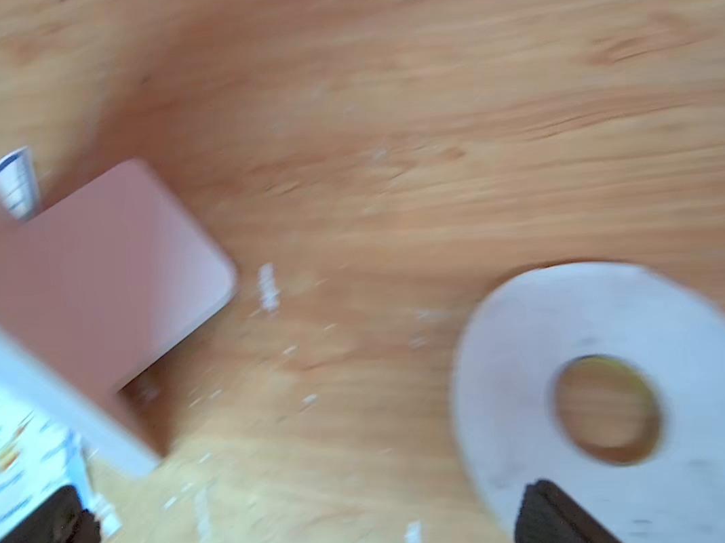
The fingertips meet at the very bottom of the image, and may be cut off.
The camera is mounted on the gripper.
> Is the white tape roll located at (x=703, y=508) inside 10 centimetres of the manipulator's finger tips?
nope
